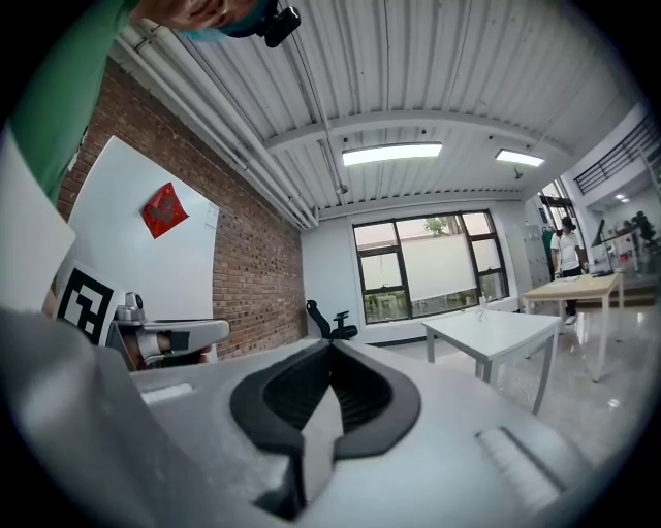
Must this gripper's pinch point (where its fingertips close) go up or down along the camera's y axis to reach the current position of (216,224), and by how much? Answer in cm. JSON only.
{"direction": "up", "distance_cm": 21.8}

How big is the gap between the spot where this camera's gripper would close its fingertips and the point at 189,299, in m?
0.597

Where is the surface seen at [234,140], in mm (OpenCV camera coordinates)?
(-899, -1118, 1070)

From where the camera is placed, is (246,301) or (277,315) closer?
(246,301)

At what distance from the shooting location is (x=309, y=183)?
2367 millimetres

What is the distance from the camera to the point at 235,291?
1.340 metres

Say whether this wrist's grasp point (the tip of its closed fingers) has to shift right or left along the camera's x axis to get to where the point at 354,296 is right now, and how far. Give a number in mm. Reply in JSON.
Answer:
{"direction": "right", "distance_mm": 422}

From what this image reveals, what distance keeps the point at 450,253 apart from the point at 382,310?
6.448ft

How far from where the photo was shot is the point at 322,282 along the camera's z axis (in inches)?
120.11

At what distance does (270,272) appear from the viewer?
1977 millimetres

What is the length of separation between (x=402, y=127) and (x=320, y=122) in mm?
960

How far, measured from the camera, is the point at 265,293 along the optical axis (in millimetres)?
1817

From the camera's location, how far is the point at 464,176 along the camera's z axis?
2.217 metres

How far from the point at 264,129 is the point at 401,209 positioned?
108.67 inches

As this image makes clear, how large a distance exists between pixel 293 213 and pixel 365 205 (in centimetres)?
142.6

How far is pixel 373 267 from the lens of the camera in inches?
125.52

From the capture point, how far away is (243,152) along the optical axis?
1.213 metres

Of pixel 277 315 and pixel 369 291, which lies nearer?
pixel 277 315

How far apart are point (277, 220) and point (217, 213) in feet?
6.031

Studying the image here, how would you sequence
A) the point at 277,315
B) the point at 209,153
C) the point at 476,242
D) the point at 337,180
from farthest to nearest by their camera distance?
the point at 476,242 → the point at 337,180 → the point at 277,315 → the point at 209,153

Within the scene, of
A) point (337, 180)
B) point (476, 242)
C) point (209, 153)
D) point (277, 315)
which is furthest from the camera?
point (476, 242)

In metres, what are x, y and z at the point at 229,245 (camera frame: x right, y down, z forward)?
(-0.987, -0.156, 1.329)

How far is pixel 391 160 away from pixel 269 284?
8.037ft

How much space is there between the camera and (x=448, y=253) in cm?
293.0

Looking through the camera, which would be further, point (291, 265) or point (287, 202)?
point (291, 265)

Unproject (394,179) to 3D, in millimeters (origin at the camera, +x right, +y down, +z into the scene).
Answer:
(1058, -1428, 2412)

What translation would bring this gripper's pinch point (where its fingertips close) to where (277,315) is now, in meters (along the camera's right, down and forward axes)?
(-0.742, 0.662, 1.865)
